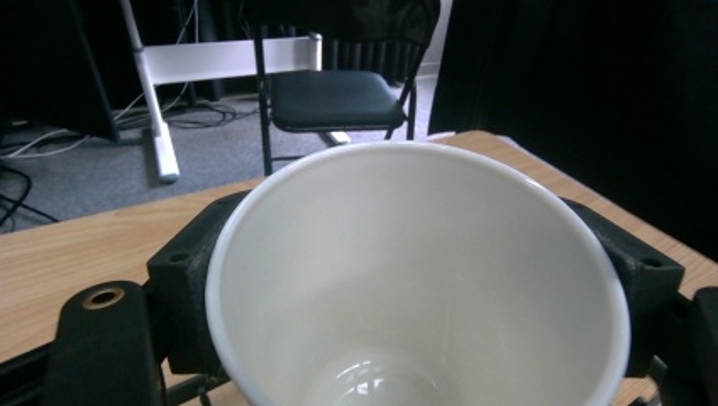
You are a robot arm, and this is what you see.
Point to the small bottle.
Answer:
no small bottle in this image
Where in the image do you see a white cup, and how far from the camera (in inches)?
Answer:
(415, 279), 4.4 in
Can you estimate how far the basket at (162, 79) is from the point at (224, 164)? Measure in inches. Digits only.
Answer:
not in view
